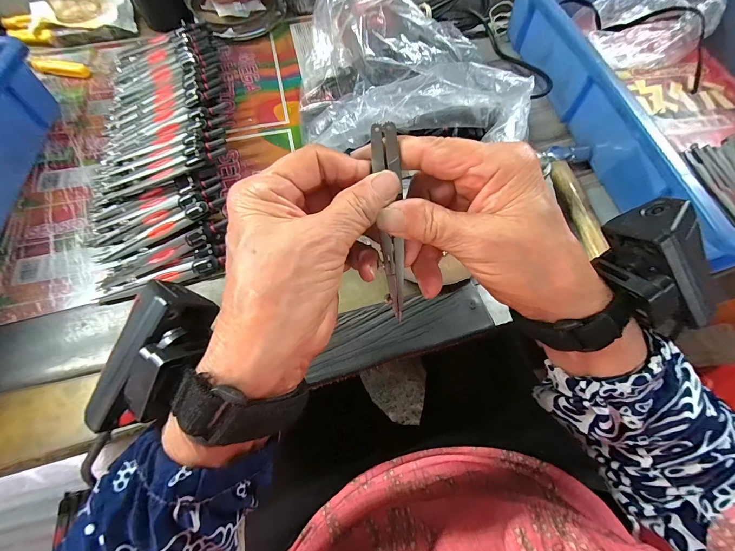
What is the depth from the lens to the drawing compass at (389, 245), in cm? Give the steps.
Opposite edges: (388, 123), (397, 320)
Physical size parallel to the image plane ≈ 11.0 cm
Size in the image = √((397 - 388)² + (320 - 123)²) = 197 px
Focal length ≈ 320 px
Distance from the camera = focal length · physical size / size in the image = 320 · 11.0 / 197 = 17.9 cm
